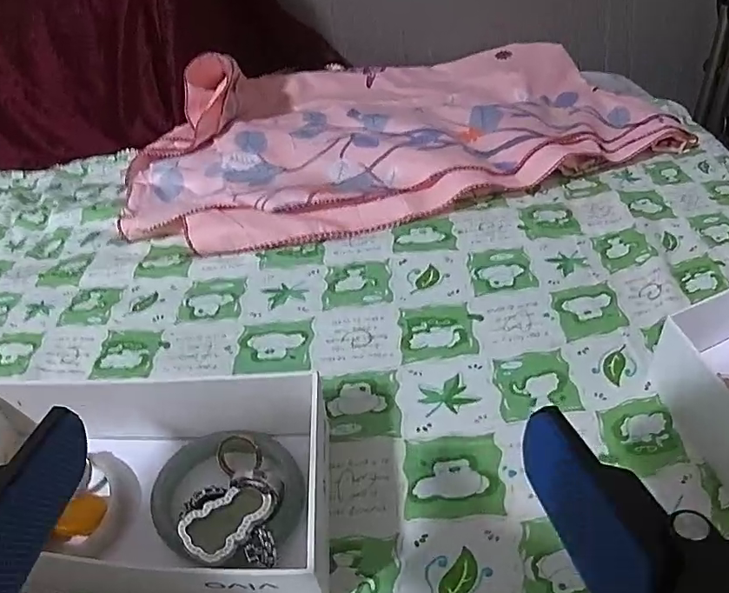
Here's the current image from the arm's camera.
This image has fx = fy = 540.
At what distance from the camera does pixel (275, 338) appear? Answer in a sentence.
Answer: Pixel (275, 338) sits about 31.1 cm away.
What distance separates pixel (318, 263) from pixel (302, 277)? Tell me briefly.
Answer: Estimated: 1.7 cm.
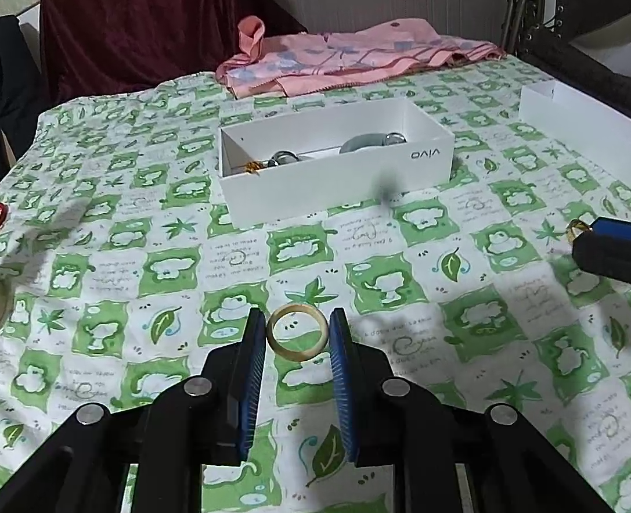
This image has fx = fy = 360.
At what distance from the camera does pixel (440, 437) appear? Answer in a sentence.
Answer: Pixel (440, 437) sits about 6.6 cm away.
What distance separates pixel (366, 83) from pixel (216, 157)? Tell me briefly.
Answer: Estimated: 26.0 cm.
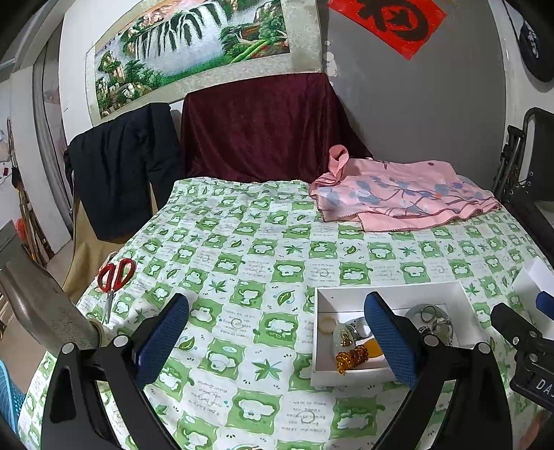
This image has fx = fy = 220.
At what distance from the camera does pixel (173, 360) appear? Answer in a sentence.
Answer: Pixel (173, 360) sits about 18.6 cm away.
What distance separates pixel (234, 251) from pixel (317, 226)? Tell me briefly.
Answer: Estimated: 15.0 cm.
